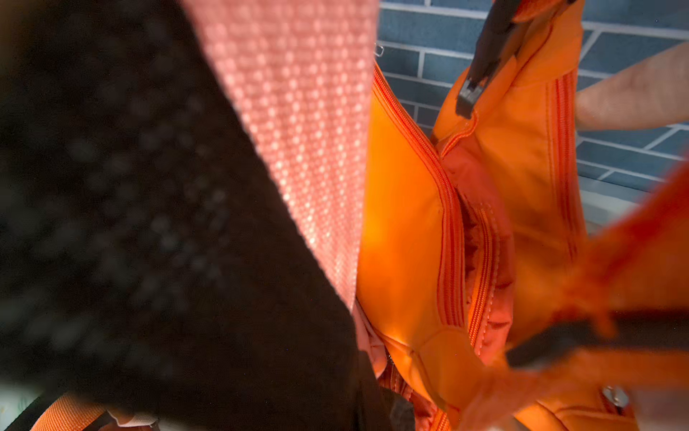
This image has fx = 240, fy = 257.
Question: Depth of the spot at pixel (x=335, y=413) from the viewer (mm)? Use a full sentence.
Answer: In this image, the depth of the spot at pixel (x=335, y=413) is roughly 65 millimeters.

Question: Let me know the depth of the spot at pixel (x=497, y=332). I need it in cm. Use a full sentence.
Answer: The estimated depth of the spot at pixel (x=497, y=332) from the camera is 17.8 centimeters.

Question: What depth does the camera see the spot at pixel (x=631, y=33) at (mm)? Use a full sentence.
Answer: The estimated depth of the spot at pixel (x=631, y=33) from the camera is 212 millimeters.

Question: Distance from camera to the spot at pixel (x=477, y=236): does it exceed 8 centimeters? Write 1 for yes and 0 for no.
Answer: 1

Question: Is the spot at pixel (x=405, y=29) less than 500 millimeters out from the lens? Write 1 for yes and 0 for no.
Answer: 1

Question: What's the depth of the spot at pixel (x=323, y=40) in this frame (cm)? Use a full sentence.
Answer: From the lens, the spot at pixel (x=323, y=40) is about 4.6 centimeters away.

